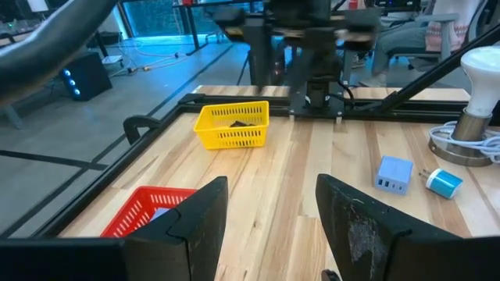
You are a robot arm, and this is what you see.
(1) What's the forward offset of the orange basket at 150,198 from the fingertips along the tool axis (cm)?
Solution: 23.5 cm
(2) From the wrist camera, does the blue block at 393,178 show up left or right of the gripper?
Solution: right
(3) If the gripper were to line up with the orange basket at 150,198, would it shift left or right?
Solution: left
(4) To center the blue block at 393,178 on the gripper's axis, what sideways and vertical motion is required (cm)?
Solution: right by 20.4 cm, down by 12.5 cm
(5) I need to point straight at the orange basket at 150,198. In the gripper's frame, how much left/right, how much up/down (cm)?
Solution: left by 16.5 cm, down by 15.6 cm
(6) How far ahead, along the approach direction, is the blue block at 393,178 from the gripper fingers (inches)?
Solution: 9.6 in
